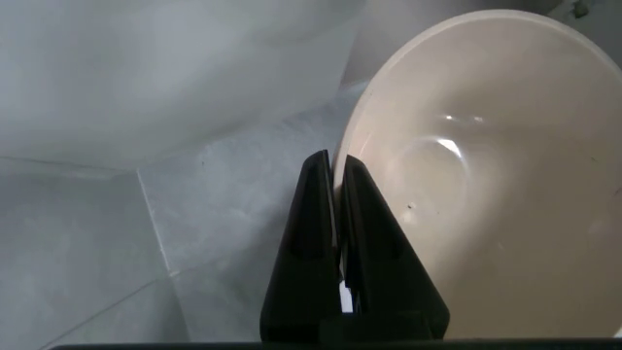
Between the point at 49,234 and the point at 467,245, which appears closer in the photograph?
the point at 467,245

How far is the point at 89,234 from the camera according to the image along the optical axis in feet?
1.641

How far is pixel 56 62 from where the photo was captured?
0.239 metres

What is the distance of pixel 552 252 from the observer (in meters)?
0.154

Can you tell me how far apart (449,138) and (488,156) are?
0.023 meters

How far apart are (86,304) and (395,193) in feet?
1.665

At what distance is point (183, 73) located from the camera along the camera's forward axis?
1.050 ft

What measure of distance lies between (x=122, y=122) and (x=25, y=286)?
0.763ft

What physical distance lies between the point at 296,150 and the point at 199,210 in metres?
0.246

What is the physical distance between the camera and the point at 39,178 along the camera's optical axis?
436 millimetres

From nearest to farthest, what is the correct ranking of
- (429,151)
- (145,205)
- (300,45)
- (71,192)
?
(429,151) < (300,45) < (71,192) < (145,205)

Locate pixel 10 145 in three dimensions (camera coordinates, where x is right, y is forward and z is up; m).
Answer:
(-0.329, 0.343, 0.038)

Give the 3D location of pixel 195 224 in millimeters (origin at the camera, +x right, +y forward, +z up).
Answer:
(-244, 678, -96)

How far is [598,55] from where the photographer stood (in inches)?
4.97

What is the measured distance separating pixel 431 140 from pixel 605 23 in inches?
20.66

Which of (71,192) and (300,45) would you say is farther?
(71,192)

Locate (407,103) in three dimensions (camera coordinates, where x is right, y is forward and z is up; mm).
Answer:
(48, 153, 37)

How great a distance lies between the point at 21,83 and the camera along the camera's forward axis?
9.74 inches

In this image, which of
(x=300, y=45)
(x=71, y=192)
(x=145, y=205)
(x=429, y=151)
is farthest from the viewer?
(x=145, y=205)

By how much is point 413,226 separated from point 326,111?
54.9 centimetres

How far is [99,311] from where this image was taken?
0.480 meters

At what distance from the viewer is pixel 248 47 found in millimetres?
314

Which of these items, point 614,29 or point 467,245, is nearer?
point 467,245
